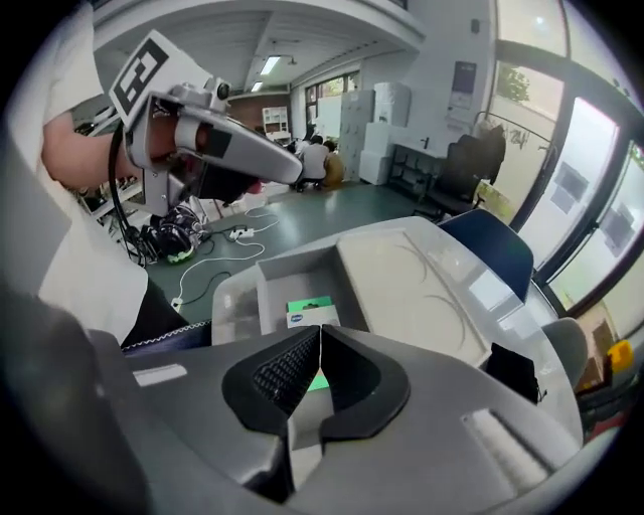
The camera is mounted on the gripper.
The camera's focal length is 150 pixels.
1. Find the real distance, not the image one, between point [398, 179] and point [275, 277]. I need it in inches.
About 105.9 inches, straight-line.
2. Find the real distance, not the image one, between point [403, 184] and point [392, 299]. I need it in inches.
About 99.5 inches, straight-line.
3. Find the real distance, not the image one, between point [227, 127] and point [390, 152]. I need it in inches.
About 105.9 inches, straight-line.
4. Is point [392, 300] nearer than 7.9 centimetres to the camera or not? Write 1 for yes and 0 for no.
0
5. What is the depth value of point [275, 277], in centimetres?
Estimated at 26.3 centimetres.
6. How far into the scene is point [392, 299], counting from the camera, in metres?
About 0.179 metres from the camera.
